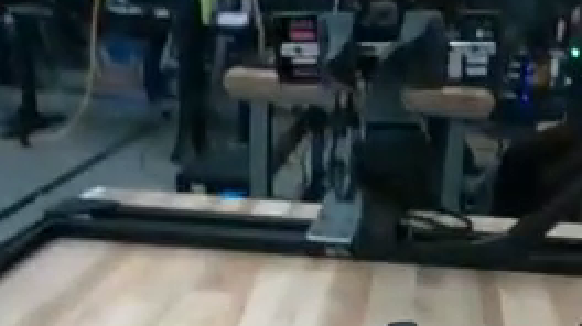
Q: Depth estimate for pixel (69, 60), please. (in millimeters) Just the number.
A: 4974
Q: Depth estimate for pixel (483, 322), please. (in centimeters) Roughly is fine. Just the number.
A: 64
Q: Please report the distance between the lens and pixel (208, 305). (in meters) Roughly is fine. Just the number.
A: 0.69
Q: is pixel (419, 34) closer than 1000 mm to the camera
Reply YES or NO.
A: YES.
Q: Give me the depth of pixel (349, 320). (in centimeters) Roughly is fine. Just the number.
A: 65
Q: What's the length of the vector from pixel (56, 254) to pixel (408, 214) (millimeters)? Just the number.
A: 377
